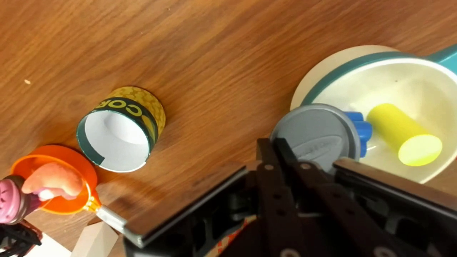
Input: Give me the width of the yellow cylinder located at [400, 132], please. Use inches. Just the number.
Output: 1.2
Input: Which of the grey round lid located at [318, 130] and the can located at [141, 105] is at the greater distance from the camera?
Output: can
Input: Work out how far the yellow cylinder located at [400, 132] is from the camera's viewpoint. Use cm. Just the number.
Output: 21.6
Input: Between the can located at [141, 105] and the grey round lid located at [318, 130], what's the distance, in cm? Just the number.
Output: 15.4
